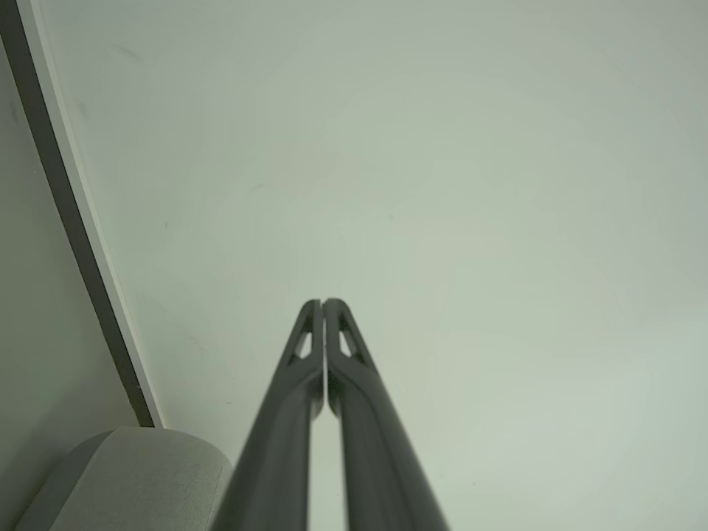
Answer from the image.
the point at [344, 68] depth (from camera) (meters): 0.558
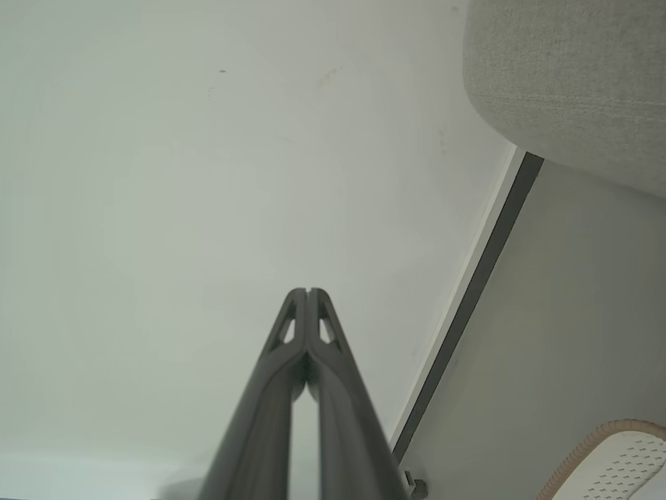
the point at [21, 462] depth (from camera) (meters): 0.842
